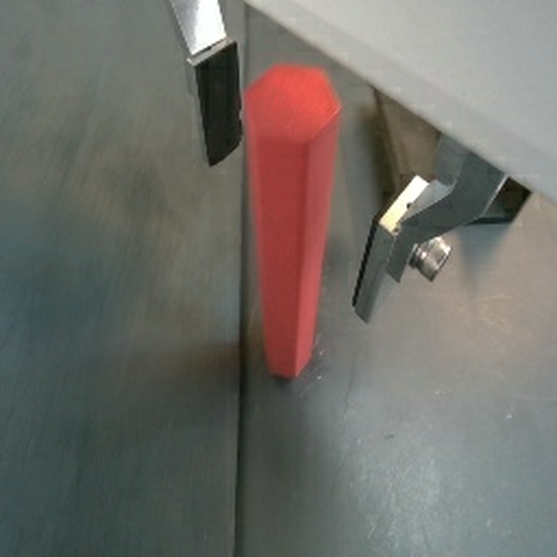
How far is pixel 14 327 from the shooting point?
0.472 ft

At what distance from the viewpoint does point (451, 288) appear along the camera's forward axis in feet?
0.84

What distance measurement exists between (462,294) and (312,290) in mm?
148

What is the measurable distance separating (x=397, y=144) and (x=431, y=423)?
166mm

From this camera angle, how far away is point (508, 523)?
0.19 metres

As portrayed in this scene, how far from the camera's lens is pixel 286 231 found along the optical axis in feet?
0.43

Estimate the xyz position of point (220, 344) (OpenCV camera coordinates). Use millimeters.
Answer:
(-33, 32, 219)

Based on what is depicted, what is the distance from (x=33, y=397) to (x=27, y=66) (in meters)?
0.14

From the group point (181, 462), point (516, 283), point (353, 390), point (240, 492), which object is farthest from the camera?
point (516, 283)

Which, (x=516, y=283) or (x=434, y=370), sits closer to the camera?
(x=434, y=370)

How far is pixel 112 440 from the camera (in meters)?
0.16

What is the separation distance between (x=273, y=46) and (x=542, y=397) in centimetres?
36.0

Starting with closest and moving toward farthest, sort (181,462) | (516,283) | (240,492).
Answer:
(181,462)
(240,492)
(516,283)

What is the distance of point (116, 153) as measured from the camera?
0.688ft

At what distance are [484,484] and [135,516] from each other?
7.64 inches

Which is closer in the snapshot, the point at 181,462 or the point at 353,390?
the point at 181,462

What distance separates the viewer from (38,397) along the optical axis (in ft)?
0.47

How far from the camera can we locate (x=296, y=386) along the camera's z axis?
0.749 ft

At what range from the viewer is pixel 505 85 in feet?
0.19

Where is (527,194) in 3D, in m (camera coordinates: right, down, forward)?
(0.199, -0.049, 0.262)

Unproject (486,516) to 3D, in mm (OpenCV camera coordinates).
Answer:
(123, 103, 193)

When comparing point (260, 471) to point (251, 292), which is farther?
point (251, 292)

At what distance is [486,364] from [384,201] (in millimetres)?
124
